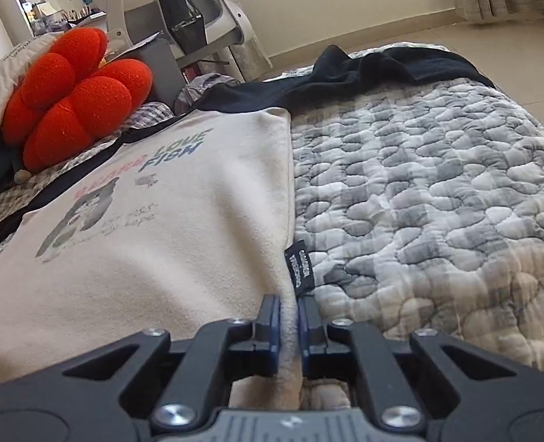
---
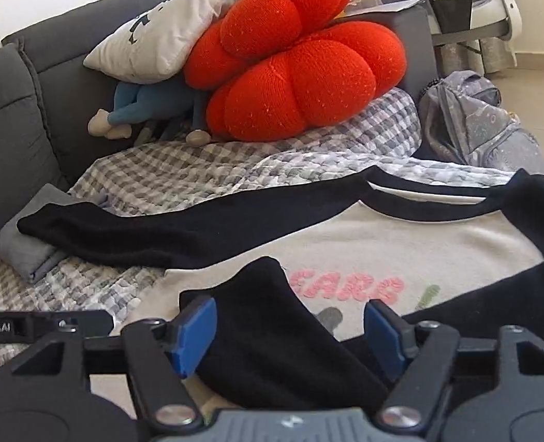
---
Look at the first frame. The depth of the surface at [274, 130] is 327 mm.
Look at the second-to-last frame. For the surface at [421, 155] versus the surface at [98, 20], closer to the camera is the surface at [421, 155].
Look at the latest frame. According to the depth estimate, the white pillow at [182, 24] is 583 mm from the camera.
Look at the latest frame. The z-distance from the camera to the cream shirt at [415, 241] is 275 mm.
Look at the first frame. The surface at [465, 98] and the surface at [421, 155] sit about 86 mm from each other.
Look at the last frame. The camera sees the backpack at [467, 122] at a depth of 651 mm.
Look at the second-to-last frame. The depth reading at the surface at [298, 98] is 373 mm.
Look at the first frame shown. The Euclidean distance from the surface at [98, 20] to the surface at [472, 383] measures 1610 mm.
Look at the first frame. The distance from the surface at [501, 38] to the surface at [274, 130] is 1780 mm.
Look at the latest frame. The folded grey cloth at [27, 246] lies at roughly 501 mm from the camera.
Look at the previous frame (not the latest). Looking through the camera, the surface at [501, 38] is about 1471 mm away.
